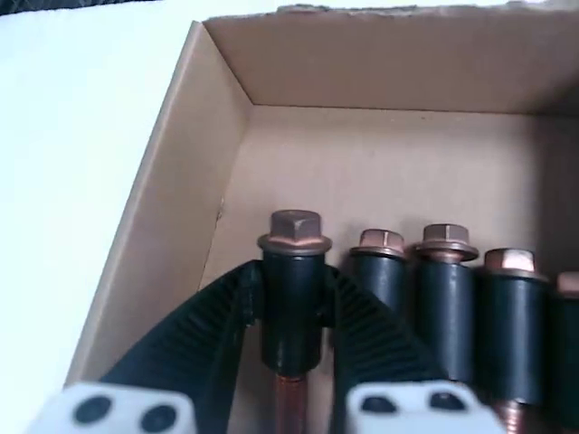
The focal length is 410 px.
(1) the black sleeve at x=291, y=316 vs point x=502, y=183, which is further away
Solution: point x=502, y=183
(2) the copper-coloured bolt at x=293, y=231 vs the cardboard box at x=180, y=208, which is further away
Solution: the cardboard box
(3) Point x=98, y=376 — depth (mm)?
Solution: 121 mm
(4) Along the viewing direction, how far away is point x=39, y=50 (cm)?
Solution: 26.3 cm
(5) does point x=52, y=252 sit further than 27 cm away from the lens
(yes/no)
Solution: no
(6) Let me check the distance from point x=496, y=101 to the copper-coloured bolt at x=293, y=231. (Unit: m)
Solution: 0.103 m
